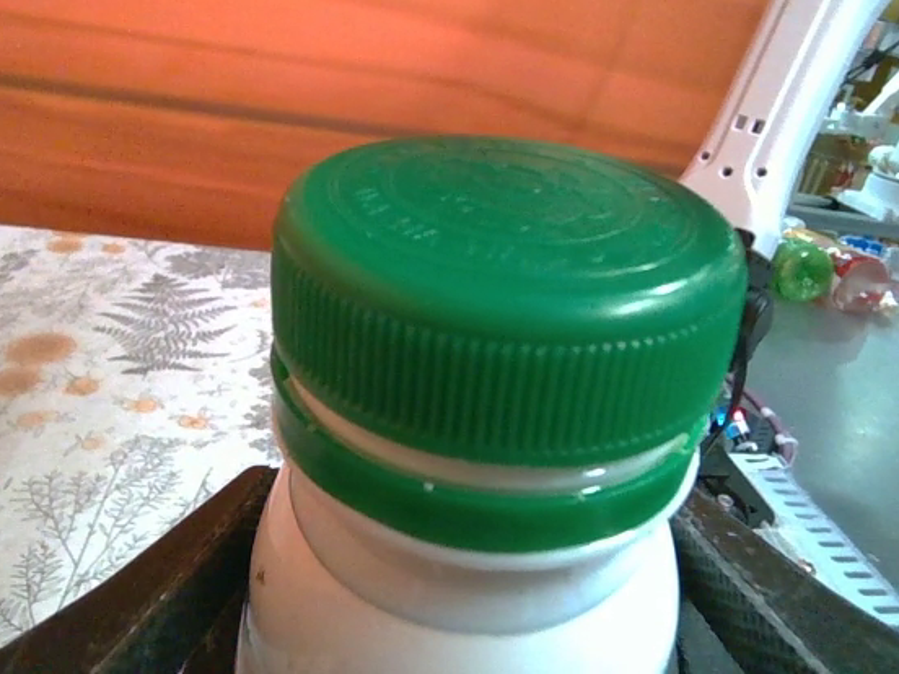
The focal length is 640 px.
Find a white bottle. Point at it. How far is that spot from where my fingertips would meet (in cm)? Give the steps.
Where the fingertips would meet: pixel (458, 501), depth ≈ 9.6 cm
White bottle: pixel (505, 316), depth ≈ 5.0 cm
Forward = object depth − fingertip depth = 5.0 − 9.6 = -4.6 cm
Right of the fingertips ≈ 0.3 cm
Down from the fingertips ≈ -3.0 cm
Distance = √(forward² + right² + down²) = √((-4.6)² + 0.3² + (-3.0)²) = 5.5 cm
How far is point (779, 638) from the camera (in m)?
0.06
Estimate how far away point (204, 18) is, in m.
0.58
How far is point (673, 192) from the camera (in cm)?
7.0
